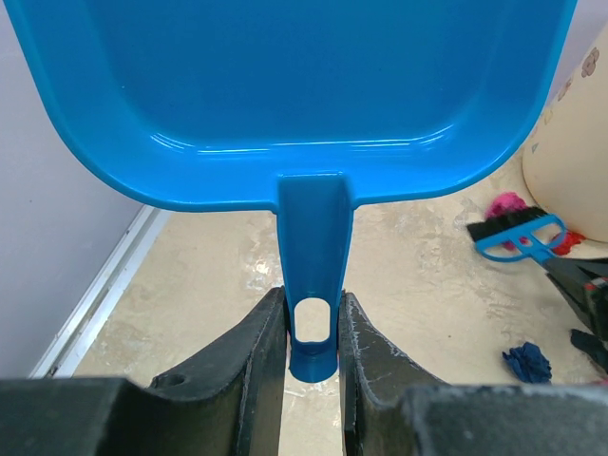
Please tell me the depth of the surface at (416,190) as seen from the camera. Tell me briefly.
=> Approximately 10.4 centimeters.
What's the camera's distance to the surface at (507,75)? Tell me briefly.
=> Looks like 10.4 centimeters.
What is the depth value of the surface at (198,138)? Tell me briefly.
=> Somewhere near 12.3 centimeters.
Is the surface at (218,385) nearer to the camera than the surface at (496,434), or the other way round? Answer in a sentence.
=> I'd say the surface at (496,434).
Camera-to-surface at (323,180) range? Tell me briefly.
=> About 10.7 centimeters from the camera.
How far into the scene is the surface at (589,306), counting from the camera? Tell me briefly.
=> About 34.0 centimeters.
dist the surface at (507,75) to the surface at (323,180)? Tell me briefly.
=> approx 5.6 centimeters
